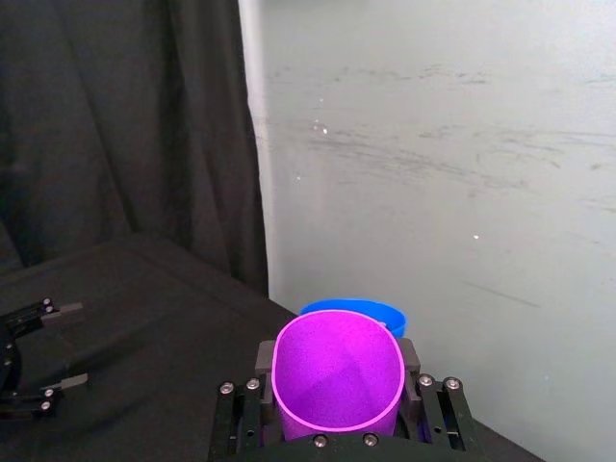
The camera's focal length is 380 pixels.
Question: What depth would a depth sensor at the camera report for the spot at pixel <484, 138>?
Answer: 21.6 inches.

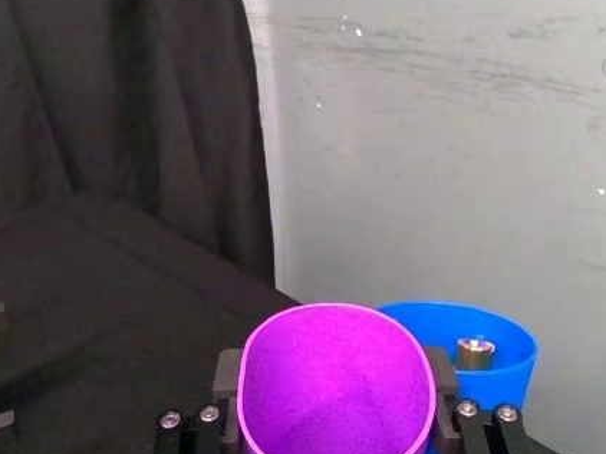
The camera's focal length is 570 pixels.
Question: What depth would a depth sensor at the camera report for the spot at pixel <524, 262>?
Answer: 27.1 inches.

